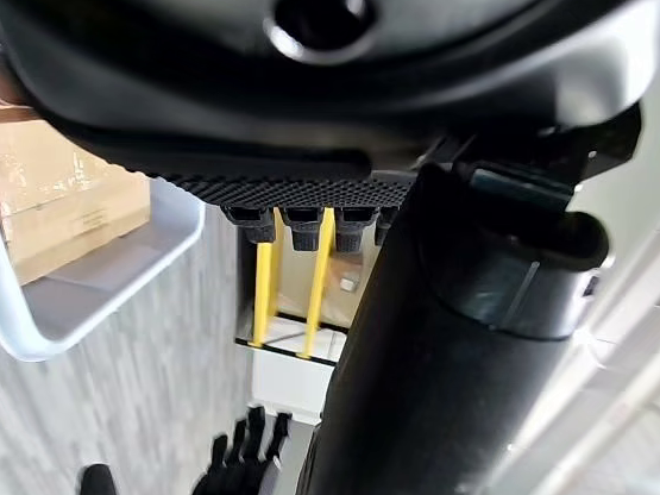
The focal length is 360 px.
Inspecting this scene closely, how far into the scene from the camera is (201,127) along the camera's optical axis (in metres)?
0.054

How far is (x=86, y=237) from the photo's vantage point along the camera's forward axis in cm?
52.6

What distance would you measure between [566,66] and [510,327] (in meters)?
0.035

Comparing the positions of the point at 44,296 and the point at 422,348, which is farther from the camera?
the point at 44,296

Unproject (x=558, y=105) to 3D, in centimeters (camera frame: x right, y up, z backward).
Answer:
(2.9, 1.8, -4.7)

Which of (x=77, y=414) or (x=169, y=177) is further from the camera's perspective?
(x=77, y=414)

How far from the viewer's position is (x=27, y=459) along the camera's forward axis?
944 millimetres

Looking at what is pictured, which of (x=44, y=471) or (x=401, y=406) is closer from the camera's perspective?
(x=401, y=406)

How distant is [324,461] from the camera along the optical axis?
0.077m

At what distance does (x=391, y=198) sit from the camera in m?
0.095

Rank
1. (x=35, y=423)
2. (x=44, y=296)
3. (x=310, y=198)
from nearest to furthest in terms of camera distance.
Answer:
1. (x=310, y=198)
2. (x=44, y=296)
3. (x=35, y=423)

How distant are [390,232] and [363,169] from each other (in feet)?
0.041

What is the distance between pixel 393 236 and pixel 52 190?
532 mm

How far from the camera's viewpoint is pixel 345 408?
70mm

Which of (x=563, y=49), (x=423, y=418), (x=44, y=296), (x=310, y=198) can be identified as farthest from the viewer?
(x=44, y=296)

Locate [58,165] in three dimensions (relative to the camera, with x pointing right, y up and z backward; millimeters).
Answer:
(-329, 98, -456)

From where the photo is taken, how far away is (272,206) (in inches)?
4.02

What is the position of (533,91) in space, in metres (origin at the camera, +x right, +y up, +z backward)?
(0.025, 0.019, -0.045)

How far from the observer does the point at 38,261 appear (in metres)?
0.461

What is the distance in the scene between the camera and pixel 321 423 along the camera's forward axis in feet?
0.263

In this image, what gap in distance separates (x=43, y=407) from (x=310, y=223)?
4.037 feet

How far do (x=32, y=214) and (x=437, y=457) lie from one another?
532mm

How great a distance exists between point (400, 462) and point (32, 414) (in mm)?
1252
